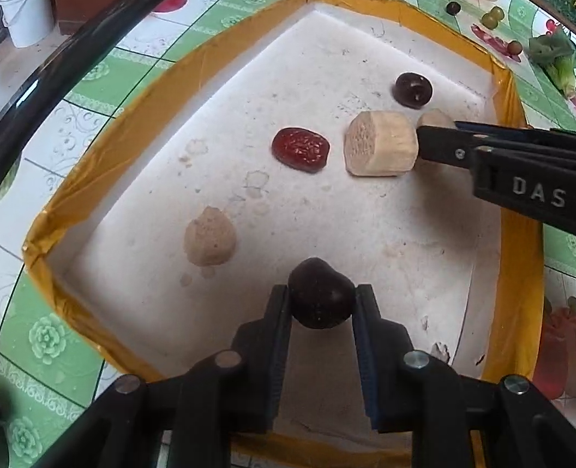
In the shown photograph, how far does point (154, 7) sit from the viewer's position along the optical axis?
21.4cm

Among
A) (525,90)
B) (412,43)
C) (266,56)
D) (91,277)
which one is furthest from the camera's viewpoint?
(525,90)

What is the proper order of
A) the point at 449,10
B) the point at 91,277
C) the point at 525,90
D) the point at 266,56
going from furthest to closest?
the point at 449,10, the point at 525,90, the point at 266,56, the point at 91,277

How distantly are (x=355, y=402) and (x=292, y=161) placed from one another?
0.12 metres

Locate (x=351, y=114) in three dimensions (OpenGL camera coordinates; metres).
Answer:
(0.039, 0.075, -0.200)

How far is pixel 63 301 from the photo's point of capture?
94mm

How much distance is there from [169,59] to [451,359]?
245mm

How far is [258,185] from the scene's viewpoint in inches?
6.47

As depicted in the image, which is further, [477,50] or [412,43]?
[412,43]

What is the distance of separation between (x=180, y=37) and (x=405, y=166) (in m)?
0.18

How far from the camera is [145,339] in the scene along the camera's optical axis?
0.12m

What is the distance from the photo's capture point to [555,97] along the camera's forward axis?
31.7 cm

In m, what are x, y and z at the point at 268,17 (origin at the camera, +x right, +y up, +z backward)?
(-0.016, 0.139, -0.184)

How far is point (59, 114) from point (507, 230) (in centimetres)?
26.4

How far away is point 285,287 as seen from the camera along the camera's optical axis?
4.78 inches

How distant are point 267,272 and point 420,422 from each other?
0.318ft

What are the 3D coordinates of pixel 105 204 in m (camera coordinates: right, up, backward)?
(-0.083, 0.012, -0.136)

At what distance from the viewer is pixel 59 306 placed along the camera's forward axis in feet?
0.30

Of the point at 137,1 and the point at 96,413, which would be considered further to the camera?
the point at 137,1

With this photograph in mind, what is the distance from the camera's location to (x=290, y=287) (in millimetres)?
123

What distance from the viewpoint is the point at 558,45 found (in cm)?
30.4

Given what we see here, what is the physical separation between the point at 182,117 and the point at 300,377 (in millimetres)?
140

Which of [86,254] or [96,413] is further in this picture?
[86,254]
